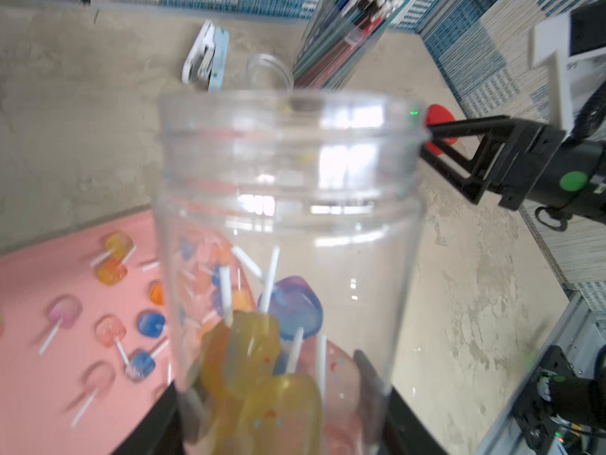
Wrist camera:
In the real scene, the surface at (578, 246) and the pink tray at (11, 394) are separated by 96.0 cm, point to point.
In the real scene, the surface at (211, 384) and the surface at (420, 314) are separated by 41.6 cm, point to point.
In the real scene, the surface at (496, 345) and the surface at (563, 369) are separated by 16.4 cm, point to point.
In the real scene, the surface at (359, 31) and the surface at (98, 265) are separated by 34.8 cm, point to point.
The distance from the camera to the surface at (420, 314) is 40.1 cm.
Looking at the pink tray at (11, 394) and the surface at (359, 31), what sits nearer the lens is the pink tray at (11, 394).
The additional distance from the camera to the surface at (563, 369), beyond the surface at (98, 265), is 28.4 cm.
